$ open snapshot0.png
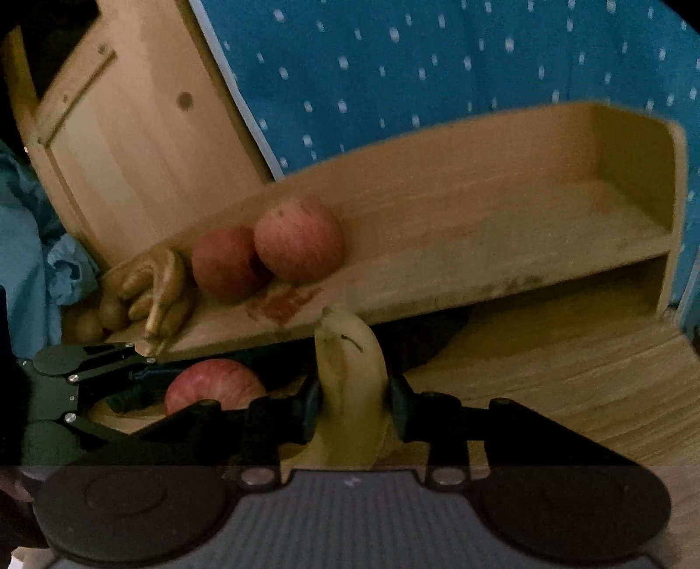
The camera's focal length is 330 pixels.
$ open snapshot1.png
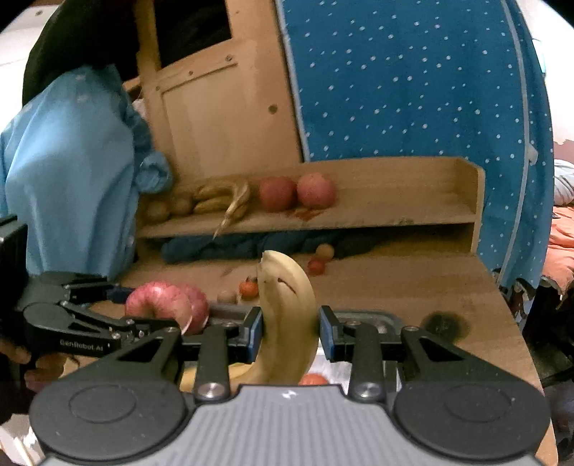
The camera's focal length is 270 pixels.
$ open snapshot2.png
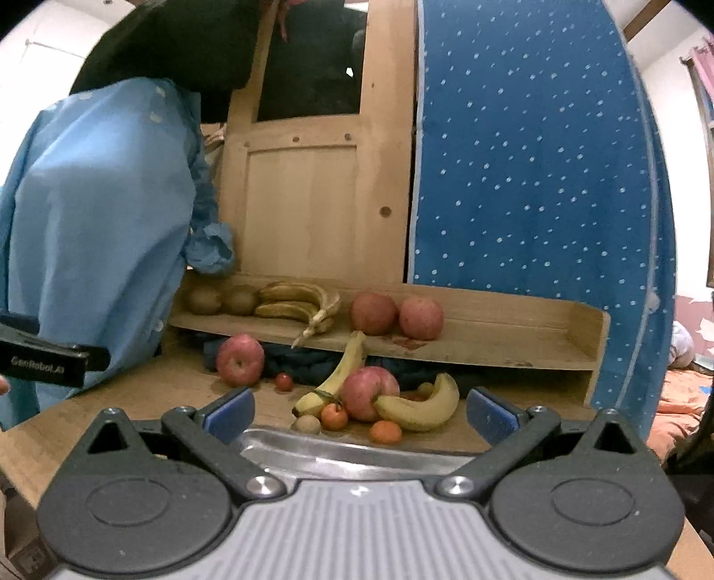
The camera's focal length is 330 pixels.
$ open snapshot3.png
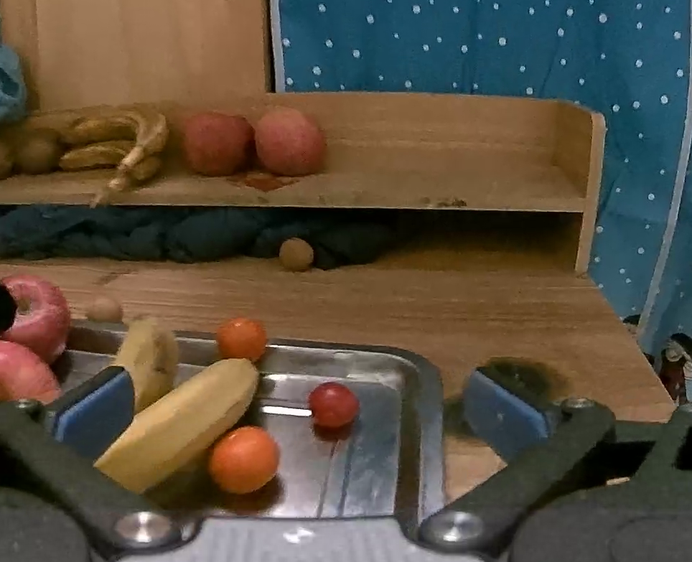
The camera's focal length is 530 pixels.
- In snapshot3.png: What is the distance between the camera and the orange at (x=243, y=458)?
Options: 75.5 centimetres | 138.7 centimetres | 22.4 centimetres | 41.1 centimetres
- 22.4 centimetres
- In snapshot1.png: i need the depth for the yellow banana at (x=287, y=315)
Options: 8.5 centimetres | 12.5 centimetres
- 12.5 centimetres
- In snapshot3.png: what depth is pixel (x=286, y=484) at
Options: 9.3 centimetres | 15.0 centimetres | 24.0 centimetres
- 24.0 centimetres
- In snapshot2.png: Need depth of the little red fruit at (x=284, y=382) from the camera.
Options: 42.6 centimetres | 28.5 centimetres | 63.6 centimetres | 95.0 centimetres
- 42.6 centimetres
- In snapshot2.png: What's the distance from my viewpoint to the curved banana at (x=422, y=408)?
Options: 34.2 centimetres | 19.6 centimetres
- 34.2 centimetres
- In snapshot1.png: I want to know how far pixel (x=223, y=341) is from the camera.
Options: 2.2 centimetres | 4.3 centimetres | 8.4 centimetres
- 8.4 centimetres
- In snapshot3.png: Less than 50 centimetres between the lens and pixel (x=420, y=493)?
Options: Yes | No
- Yes
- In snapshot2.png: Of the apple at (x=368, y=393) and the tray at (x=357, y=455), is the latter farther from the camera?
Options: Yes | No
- No
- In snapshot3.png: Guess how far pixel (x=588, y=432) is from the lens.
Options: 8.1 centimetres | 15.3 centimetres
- 8.1 centimetres
